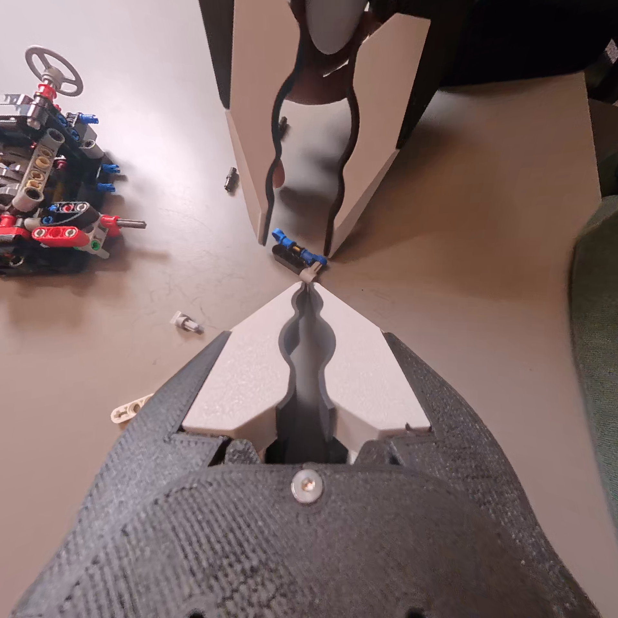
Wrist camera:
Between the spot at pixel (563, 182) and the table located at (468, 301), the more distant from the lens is the spot at pixel (563, 182).
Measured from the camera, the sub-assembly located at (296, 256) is 6.2 inches away.
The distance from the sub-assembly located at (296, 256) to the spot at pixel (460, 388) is 4.6 inches.
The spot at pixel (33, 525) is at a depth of 4.8 inches.
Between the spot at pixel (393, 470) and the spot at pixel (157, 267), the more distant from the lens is the spot at pixel (157, 267).
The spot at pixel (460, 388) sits 5.5 inches from the camera.
